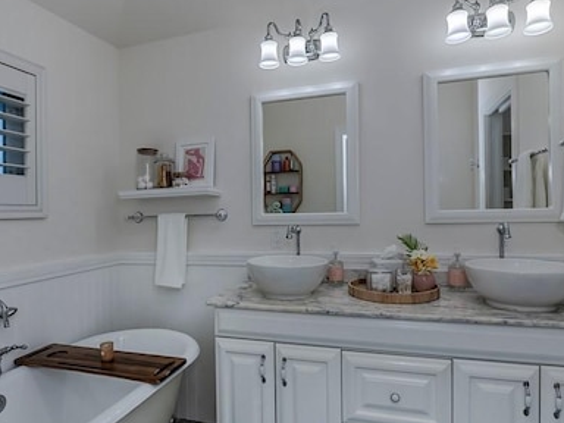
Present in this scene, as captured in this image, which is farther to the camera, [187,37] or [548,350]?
[187,37]

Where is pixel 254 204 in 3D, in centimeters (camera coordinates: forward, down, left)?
(232, -3, 17)

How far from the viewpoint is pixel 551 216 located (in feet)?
6.68

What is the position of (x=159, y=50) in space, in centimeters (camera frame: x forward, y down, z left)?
(254, -103, 81)

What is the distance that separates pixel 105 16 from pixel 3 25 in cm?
61

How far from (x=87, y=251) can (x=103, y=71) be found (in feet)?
3.83

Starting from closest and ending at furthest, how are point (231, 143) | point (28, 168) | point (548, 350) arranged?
point (548, 350) < point (28, 168) < point (231, 143)

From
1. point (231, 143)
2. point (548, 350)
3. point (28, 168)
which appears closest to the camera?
point (548, 350)

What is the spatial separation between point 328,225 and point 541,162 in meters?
1.03

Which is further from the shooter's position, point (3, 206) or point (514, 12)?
point (514, 12)

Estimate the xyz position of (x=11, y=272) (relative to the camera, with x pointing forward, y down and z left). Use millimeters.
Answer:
(1754, 294, 1315)

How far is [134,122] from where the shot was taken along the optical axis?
2573mm

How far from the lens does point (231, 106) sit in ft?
7.88

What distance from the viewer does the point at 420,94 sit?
2.18 meters

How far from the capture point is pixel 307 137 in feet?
7.55

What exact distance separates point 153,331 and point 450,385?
4.86ft

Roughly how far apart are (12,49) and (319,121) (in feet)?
5.31

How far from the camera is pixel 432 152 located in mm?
2142

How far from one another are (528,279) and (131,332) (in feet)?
6.20

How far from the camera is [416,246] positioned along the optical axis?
6.46 feet

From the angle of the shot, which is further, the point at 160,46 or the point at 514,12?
the point at 160,46

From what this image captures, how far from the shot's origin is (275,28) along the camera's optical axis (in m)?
2.29

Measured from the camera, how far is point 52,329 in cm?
199
